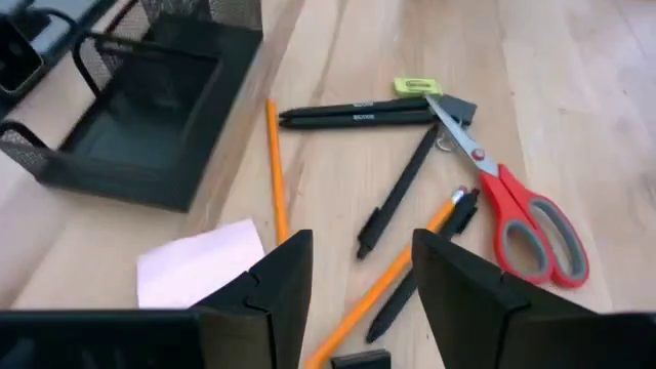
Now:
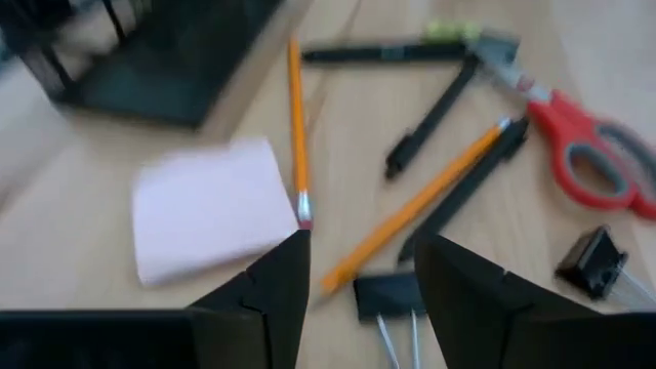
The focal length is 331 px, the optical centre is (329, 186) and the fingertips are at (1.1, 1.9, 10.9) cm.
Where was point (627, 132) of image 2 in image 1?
[554, 208]
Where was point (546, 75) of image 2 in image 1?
[498, 143]
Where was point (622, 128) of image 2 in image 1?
[550, 204]
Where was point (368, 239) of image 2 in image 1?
[342, 322]
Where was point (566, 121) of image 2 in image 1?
[507, 196]
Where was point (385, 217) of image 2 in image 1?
[357, 298]
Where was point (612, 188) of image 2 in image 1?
[537, 265]
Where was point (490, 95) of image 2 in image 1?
[448, 164]
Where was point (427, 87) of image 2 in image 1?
[395, 155]
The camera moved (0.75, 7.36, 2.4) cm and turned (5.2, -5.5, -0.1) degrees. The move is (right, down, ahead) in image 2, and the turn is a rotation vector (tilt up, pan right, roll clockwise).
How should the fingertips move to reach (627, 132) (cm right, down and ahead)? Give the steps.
Same point in image 1: (554, 208)
Lens distortion: small
Without the rotation = (554, 208) rotated by (-5.2, 5.5, 0.1) degrees = (607, 242)
Disparity in y = 242 - 132 = 110 px
Pixels from centre = 242 - 186 = 56 px
Depth = (focal length * move down - pixels from centre * move ahead) / disparity = (331 * 7.36 - 56 * 2.4) / 110 = (2436.16 - 134.4) / 110 = 2301.76 / 110 = 20.9 cm
Right of the camera ~ 19.1 cm
Down from the camera ~ -3.4 cm
From the fingertips = (right, down, depth) - fingertips = (19.1, -3.4, 20.9) - (1.1, 1.9, 10.9) = (18.0, -5.3, 10.0) cm
If I closed now, would that point be between the fingertips? no
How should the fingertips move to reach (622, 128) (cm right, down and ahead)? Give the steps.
Same point in image 1: (550, 204)
Lens distortion: small
Without the rotation = (550, 204) rotated by (-5.2, 5.5, 0.1) degrees = (602, 237)
Disparity in y = 237 - 128 = 109 px
Pixels from centre = 237 - 186 = 51 px
Depth = (focal length * move down - pixels from centre * move ahead) / disparity = (331 * 7.36 - 51 * 2.4) / 109 = (2436.16 - 122.4) / 109 = 2313.76 / 109 = 21.2 cm
Right of the camera ~ 19.0 cm
Down from the camera ~ -3.7 cm
From the fingertips = (right, down, depth) - fingertips = (19.0, -3.7, 21.2) - (1.1, 1.9, 10.9) = (17.9, -5.6, 10.3) cm
If I closed now, would that point be between the fingertips? no
